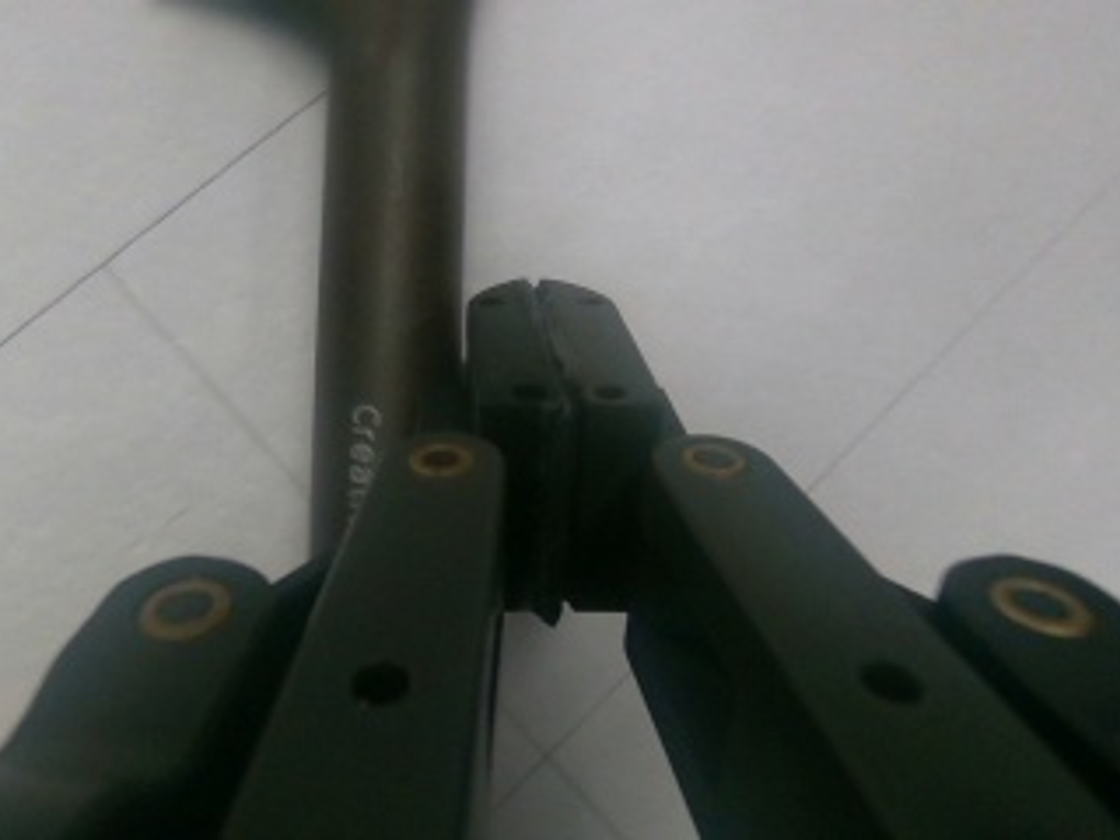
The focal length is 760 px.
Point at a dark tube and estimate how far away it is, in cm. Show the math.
Location: (397, 92)
Endpoints: (323, 275), (459, 281)
Size in the image = sqrt((459 - 323)^2 + (281 - 275)^2) = 136 px
Physical size: about 1.8 cm
Depth = focal length * physical size / size in the image = 760 * 1.8 / 136 = 10.1 cm
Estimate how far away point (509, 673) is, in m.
0.107
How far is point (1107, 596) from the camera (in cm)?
6.2
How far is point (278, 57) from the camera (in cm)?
10.7
